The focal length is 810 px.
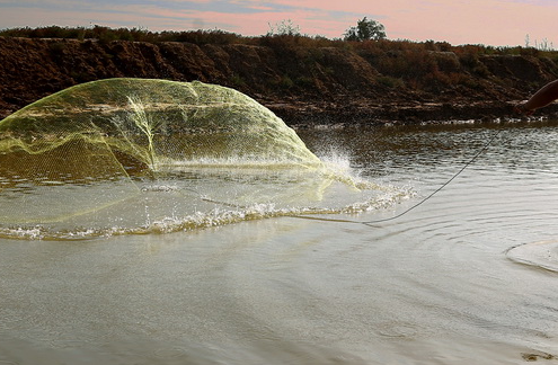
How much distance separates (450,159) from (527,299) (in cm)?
1072

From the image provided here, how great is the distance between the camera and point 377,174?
13.0 m

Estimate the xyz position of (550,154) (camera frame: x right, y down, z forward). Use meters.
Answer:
(5.43, -0.55, 16.35)

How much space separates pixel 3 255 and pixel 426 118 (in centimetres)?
2599

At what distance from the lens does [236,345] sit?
4.11 meters

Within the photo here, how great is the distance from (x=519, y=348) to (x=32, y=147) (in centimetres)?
735

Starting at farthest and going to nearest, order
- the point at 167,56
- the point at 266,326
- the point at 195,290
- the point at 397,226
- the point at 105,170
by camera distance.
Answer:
the point at 167,56, the point at 105,170, the point at 397,226, the point at 195,290, the point at 266,326

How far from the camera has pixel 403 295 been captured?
516 centimetres

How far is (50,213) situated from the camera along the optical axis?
8.44 m

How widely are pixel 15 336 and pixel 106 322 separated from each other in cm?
51

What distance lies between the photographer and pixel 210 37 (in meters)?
37.7

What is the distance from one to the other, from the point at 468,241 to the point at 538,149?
38.1 ft

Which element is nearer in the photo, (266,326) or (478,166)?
(266,326)

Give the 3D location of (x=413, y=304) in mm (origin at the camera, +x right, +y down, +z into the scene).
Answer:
(813, 743, 4932)

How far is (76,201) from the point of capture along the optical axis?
946 centimetres

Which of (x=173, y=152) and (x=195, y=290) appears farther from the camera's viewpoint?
(x=173, y=152)

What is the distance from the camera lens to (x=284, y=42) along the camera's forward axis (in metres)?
37.3

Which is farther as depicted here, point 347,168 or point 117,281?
point 347,168

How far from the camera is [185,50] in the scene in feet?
112

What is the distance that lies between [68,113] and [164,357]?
615cm

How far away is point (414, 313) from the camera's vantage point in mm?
4732

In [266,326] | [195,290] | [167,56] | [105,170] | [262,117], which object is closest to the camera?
[266,326]

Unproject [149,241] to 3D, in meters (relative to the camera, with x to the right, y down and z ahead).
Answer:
(-1.14, 0.52, 7.08)
